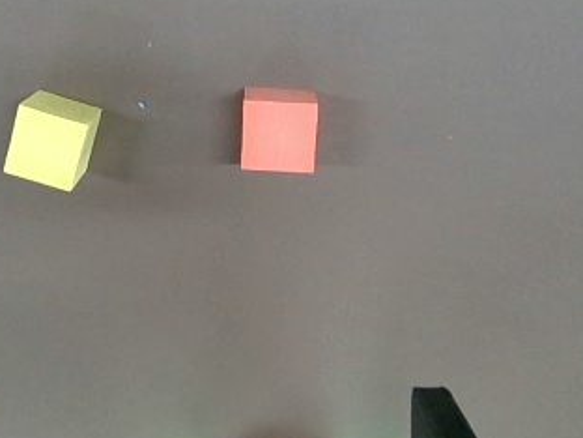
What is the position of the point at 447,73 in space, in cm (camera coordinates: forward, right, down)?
(64.1, 13.8, -12.9)

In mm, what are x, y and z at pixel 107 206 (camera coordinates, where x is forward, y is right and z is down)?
(676, -174, -12)

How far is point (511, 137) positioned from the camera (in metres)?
0.665

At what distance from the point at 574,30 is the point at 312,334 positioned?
0.372 metres

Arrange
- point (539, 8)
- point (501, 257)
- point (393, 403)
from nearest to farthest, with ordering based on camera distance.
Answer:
1. point (539, 8)
2. point (501, 257)
3. point (393, 403)

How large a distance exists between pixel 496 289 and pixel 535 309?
0.046 metres

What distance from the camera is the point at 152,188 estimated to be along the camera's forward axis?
2.201 ft

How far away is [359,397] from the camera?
0.762 metres

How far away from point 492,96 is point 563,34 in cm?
8.0

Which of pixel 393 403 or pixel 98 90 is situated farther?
pixel 393 403

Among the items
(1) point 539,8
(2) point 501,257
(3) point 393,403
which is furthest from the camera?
(3) point 393,403

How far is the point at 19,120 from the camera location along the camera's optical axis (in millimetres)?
582

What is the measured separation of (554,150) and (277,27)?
0.277 meters

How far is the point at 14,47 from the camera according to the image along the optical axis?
2.024 ft

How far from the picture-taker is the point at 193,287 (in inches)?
27.93

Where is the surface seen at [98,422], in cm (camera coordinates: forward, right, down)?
(76.4, -20.1, 20.9)

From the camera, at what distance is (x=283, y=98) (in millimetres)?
600

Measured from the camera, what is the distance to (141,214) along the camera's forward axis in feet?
2.231

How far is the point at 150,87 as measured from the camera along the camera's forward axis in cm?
63.5

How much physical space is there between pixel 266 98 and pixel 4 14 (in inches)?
9.62

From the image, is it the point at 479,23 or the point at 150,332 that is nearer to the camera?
the point at 479,23

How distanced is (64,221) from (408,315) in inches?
13.56

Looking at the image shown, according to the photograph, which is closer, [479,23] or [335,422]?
[479,23]
